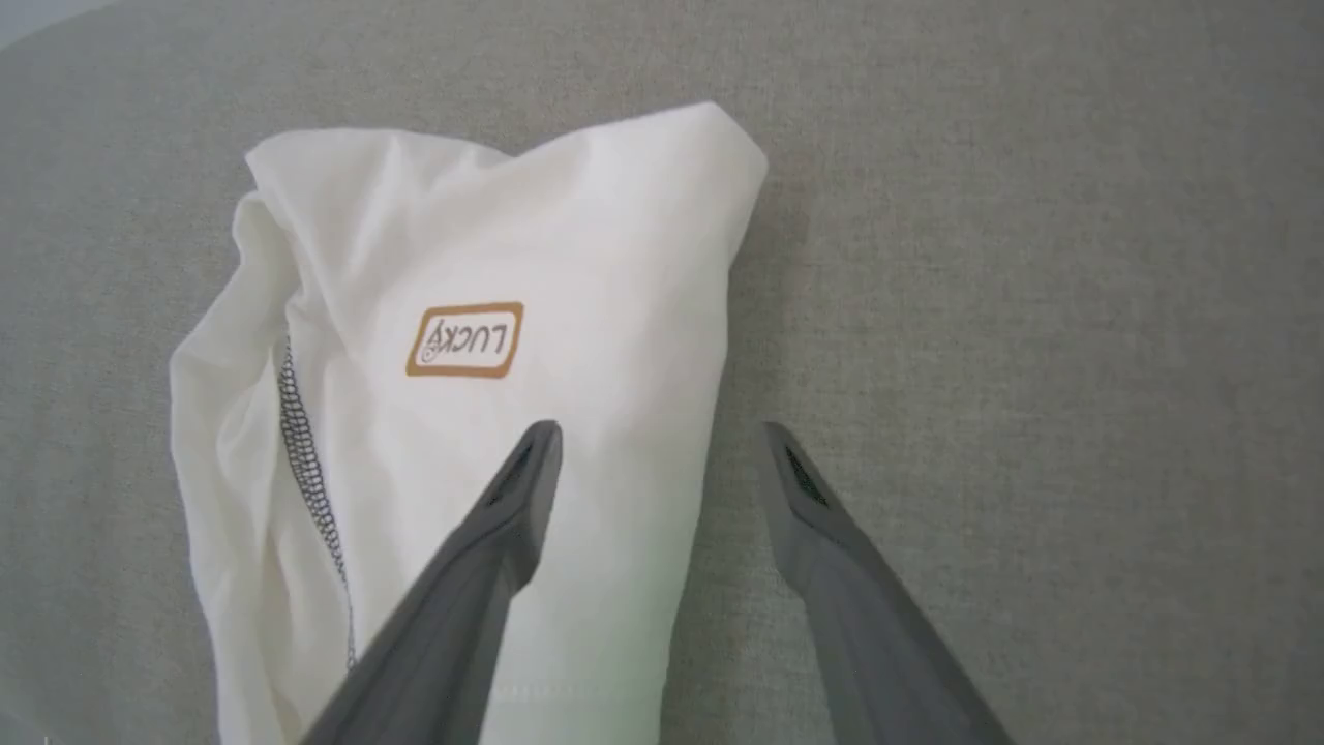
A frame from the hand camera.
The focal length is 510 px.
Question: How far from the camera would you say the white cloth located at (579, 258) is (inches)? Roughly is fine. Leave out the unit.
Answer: 6

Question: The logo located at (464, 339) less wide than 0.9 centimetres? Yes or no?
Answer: No

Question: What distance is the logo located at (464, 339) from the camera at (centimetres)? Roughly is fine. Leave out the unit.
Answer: 15

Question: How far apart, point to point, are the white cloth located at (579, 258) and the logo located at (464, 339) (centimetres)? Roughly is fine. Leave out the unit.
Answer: 4

